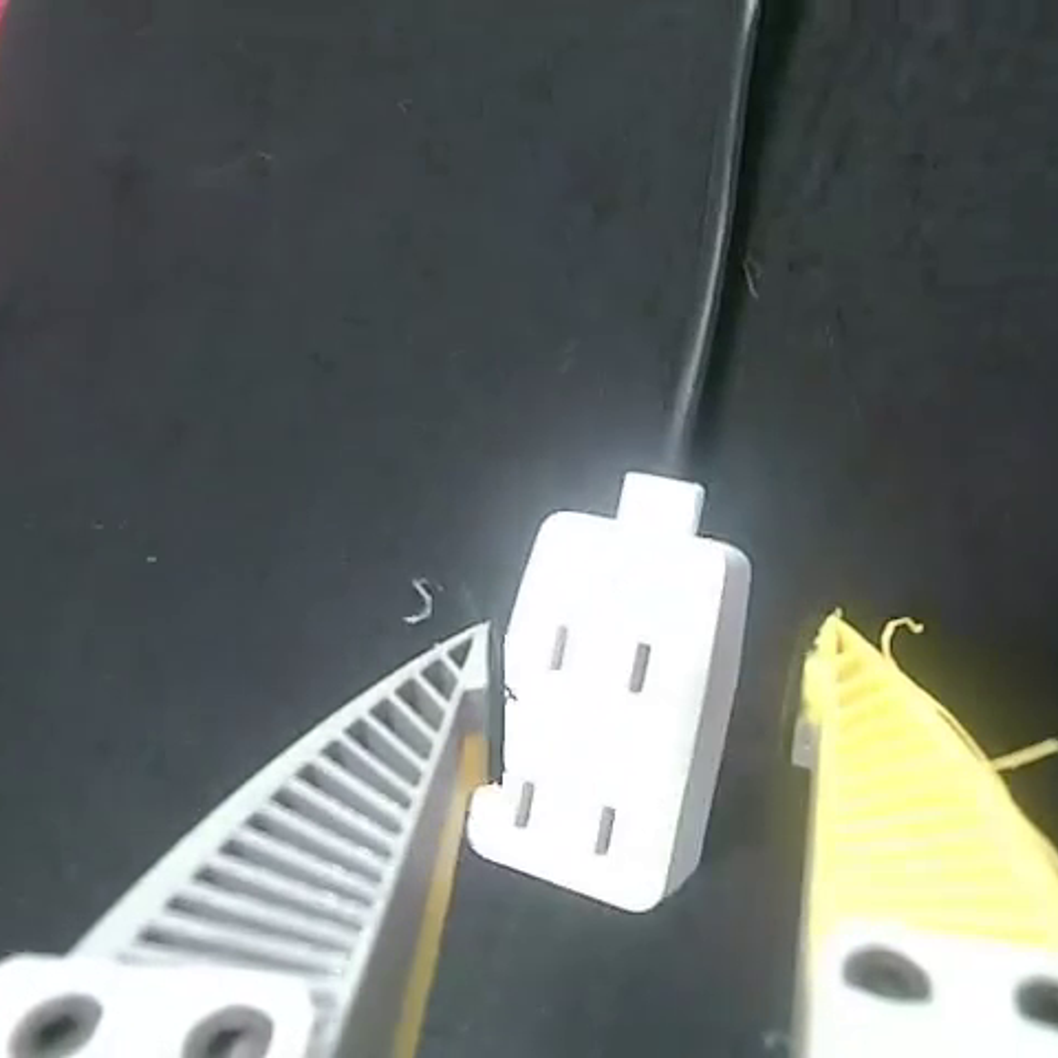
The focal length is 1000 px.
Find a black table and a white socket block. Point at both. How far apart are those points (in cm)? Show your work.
Black table: at (186, 331), depth ≈ 18.5 cm
White socket block: at (613, 706), depth ≈ 12.5 cm
Gap in the image plane ≈ 9.7 cm
Depth gap = 18.5 - 12.5 = 6.0 cm
Distance = sqrt(gap in the image plane^2 + depth gap^2) = sqrt(9.7^2 + 6.0^2) = 11.4 cm
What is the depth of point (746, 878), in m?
0.14
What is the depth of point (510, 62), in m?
0.16
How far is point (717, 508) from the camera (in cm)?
14.4
